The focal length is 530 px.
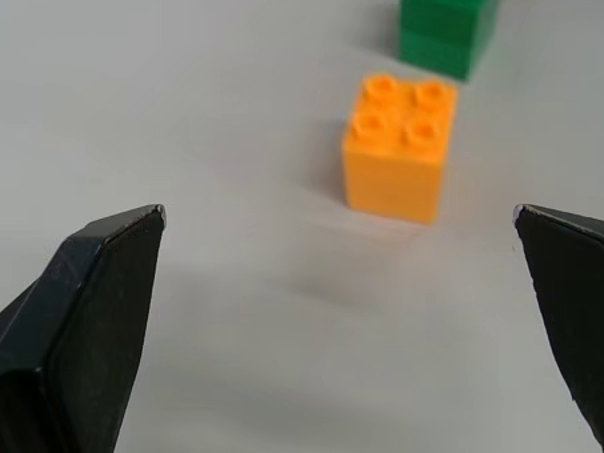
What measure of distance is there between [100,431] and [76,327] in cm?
1.7

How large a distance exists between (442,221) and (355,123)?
1.81 inches

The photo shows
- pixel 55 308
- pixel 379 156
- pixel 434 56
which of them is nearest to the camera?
pixel 55 308

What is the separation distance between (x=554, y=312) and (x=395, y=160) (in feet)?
0.235

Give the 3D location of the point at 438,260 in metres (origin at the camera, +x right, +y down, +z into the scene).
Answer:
(0.043, 0.011, 0.167)

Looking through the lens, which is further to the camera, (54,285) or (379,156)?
(379,156)

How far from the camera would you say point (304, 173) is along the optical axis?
0.188m

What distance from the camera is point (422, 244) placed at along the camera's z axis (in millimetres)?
171

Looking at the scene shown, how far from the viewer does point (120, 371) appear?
7.8cm

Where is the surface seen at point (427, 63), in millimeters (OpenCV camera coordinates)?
(49, -64, 201)

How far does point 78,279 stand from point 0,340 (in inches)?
0.45

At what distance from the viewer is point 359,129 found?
154 mm

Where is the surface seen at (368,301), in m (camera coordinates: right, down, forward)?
(0.020, 0.023, 0.163)

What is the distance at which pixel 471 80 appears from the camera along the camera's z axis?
0.653 feet

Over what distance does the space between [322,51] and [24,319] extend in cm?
17.6

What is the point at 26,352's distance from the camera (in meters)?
0.061

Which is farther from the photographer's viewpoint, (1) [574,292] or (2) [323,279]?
(2) [323,279]

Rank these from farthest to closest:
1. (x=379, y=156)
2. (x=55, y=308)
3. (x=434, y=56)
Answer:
1. (x=434, y=56)
2. (x=379, y=156)
3. (x=55, y=308)

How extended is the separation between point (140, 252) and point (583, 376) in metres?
0.074

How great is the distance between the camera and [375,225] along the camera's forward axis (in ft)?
0.576

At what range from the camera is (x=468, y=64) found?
0.633ft

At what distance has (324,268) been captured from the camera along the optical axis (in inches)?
6.67

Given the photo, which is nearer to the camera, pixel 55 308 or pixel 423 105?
pixel 55 308
